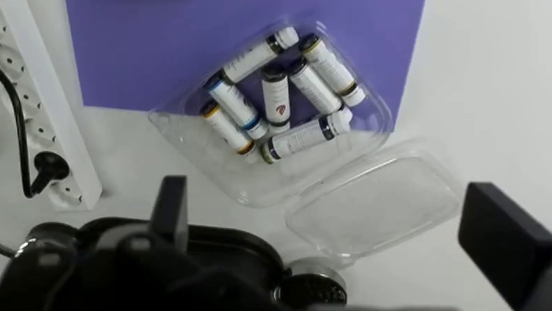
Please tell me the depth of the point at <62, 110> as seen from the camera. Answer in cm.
approximately 52.8 cm
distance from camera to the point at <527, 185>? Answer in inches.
approximately 22.5 in
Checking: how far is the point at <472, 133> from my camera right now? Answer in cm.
approximately 53.5 cm
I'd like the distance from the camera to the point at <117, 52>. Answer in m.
approximately 0.498 m
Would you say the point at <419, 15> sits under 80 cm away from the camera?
yes
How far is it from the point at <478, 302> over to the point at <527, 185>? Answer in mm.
approximately 199 mm
